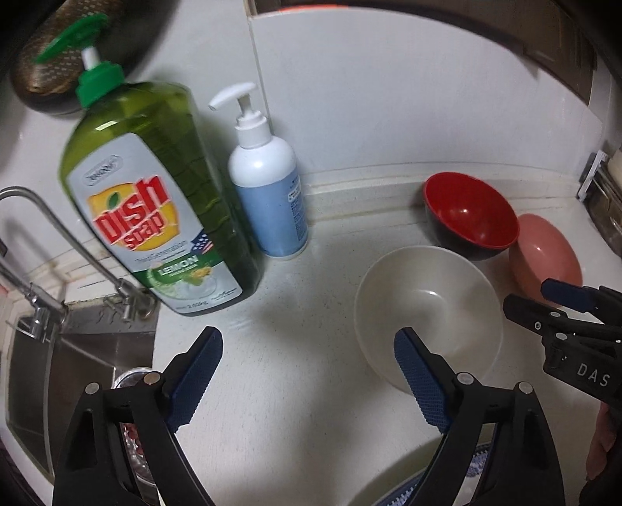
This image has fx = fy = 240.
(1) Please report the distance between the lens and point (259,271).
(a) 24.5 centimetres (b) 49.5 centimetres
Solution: a
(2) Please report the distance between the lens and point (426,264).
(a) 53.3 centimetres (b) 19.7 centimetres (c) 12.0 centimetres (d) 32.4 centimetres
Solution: b
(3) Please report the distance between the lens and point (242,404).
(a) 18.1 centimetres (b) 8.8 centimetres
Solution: a
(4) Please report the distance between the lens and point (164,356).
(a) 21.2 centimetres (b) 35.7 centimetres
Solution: a
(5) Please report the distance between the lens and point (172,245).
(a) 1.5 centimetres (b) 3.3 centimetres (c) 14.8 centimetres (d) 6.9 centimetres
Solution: c
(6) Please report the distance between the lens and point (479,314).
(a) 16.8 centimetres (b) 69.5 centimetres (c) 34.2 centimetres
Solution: a
